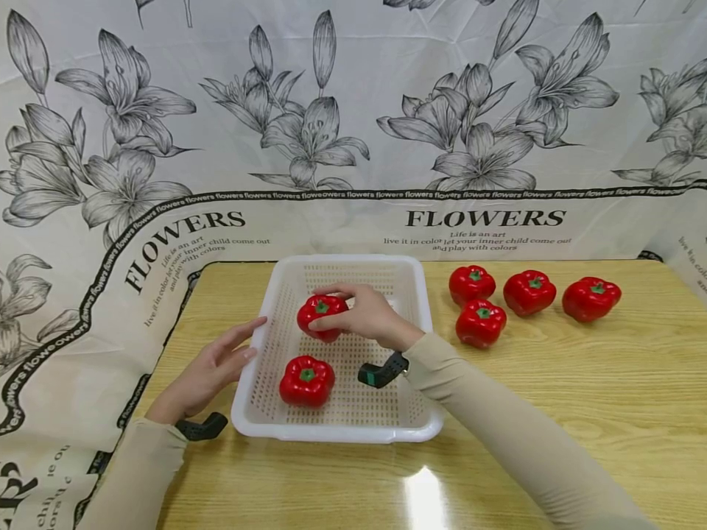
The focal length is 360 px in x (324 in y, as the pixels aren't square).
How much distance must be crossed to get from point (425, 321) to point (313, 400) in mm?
208

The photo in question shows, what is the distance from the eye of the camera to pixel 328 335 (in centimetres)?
55.0

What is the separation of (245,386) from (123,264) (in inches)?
12.17

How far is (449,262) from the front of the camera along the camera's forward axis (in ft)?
2.534

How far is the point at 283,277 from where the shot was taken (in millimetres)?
643

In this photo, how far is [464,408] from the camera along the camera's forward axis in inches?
15.39

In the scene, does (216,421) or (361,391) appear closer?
(216,421)

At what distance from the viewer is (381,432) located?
420 millimetres

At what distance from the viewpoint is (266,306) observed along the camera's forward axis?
0.584 metres

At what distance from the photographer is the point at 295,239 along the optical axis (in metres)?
0.750

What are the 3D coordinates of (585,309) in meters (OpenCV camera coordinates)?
(0.397, 0.084, 0.608)

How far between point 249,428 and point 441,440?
27.1 centimetres

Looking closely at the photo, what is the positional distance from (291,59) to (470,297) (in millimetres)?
494

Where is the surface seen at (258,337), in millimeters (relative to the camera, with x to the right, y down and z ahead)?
(-142, 120, 532)

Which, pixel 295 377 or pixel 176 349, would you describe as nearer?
pixel 295 377

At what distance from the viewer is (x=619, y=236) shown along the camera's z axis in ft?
2.335

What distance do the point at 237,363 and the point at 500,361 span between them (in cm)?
42.9

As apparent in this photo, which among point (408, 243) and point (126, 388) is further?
point (408, 243)

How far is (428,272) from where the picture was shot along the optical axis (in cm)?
76.1

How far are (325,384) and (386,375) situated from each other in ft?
0.375

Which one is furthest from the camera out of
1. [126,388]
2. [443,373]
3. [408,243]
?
[408,243]

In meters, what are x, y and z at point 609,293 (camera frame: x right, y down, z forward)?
(0.425, 0.053, 0.590)

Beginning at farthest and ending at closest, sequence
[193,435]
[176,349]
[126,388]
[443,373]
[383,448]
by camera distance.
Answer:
[176,349] > [126,388] > [383,448] > [193,435] > [443,373]
